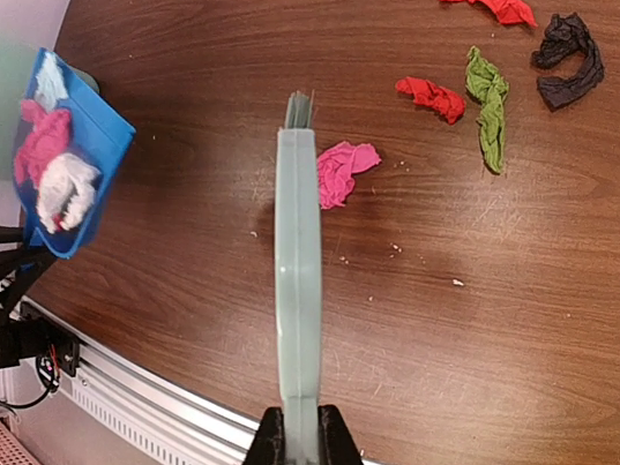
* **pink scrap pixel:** (341, 170)
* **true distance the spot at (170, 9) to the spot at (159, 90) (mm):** 128
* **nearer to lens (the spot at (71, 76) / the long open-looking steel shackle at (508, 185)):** Long open-looking steel shackle not visible.
